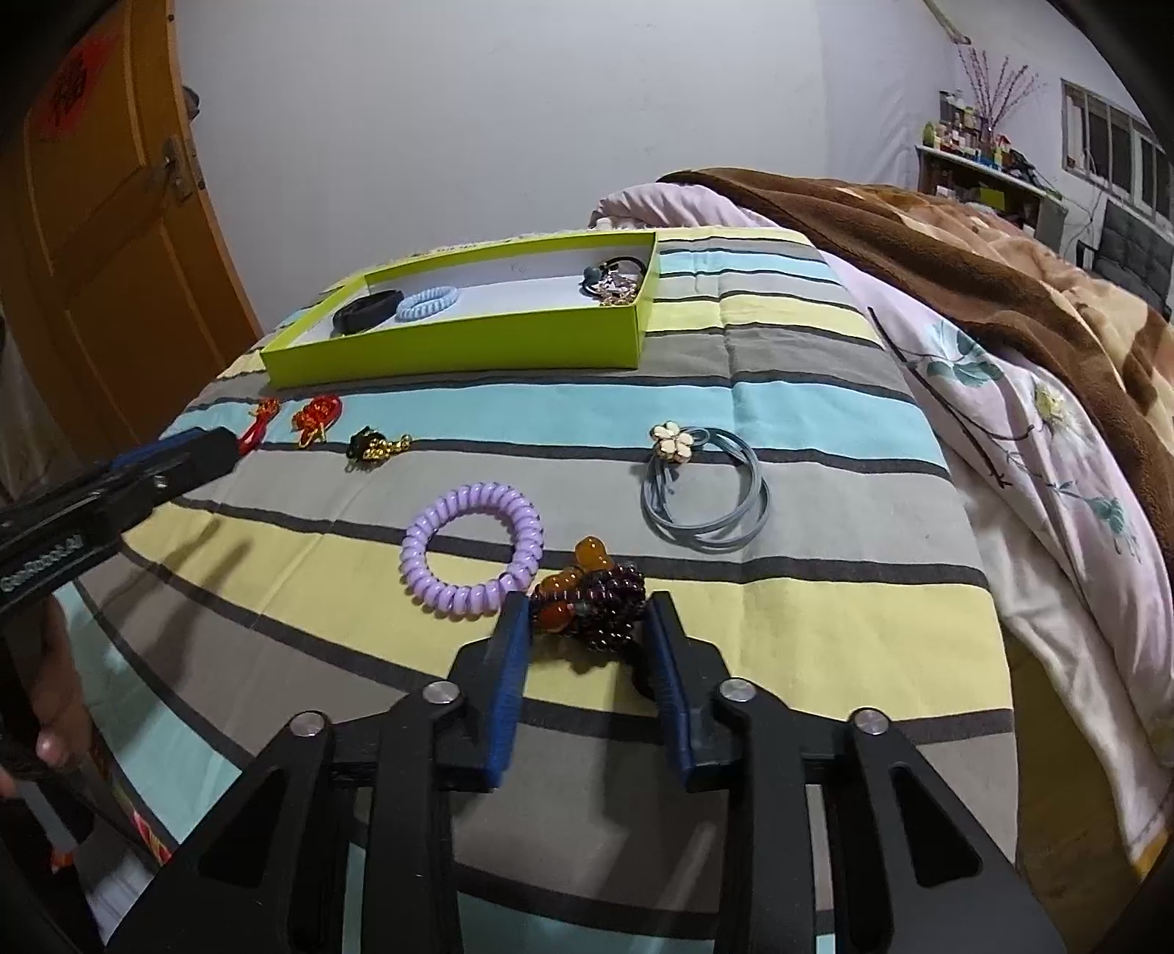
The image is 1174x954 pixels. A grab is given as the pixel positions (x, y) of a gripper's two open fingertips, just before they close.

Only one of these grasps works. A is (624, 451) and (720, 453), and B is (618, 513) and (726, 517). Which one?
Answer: A

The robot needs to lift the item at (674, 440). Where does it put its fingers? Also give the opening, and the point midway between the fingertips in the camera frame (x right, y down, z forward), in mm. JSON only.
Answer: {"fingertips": [[624, 455], [719, 454]], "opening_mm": 35, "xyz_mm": [33, -14, 164]}

